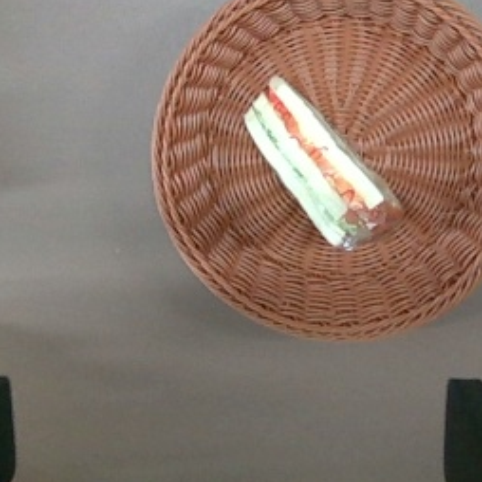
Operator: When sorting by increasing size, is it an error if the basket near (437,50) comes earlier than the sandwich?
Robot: yes
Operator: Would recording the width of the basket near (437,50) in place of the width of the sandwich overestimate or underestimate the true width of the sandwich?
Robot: overestimate
